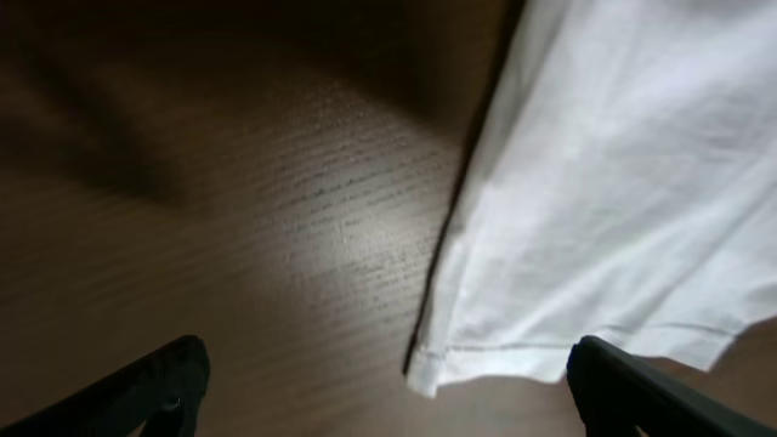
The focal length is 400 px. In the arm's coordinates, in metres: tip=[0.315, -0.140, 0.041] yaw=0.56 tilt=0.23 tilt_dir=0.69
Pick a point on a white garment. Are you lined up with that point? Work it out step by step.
White garment: pixel (611, 242)
Going straight down, the gripper lands at: (356, 254)
Offset right in the picture ≈ 0.106 m
Offset up in the picture ≈ -0.005 m (measured parallel to the ground, though from here the point appears above the landing spot)
Picture right, in the arm's axes = (cos(yaw), sin(yaw)) = (cos(0.56), sin(0.56)) = (0.847, 0.531)
Picture up, in the arm's axes = (-sin(yaw), cos(yaw)) = (-0.531, 0.847)
Move = offset right × picture right + offset up × picture up = 0.106 × (0.847, 0.531) + (-0.005) × (-0.531, 0.847) = (0.092, 0.052) m
New position = tip + move = (0.315, -0.140) + (0.092, 0.052) = (0.407, -0.088) m
Distance to move = √(0.092² + 0.052²) = 0.106 m
Lined up (within 0.02 m)? 0.106 ≥ 0.02, so no
